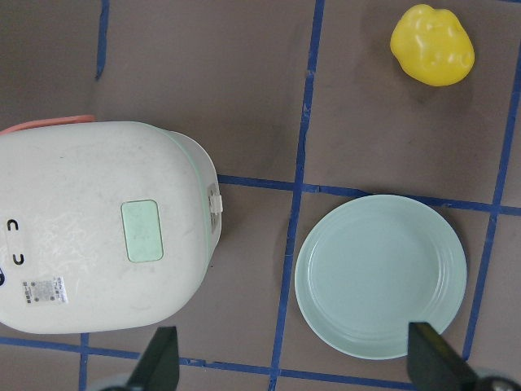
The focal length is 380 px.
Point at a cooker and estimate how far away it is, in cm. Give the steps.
Location: (98, 227)
Endpoints: (111, 121), (111, 330)
Size in the image = 330 - 121 = 209 px
Real size ≈ 15.9 cm
Depth = focal length × real size / size in the image = 380 × 15.9 / 209 = 28.9 cm
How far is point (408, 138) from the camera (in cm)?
44.5
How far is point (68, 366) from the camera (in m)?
0.488
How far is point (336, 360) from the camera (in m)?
0.481
